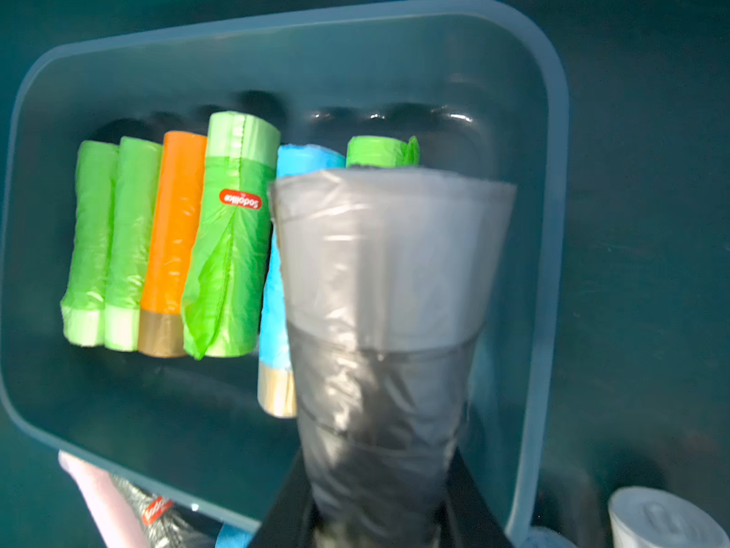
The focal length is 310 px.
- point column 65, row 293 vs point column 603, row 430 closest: point column 603, row 430
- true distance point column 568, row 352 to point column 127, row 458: 272 mm
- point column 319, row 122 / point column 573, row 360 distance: 219 mm
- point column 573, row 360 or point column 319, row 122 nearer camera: point column 573, row 360
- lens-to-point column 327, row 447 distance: 62 mm
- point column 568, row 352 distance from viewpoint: 185 mm
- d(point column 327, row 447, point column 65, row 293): 289 mm
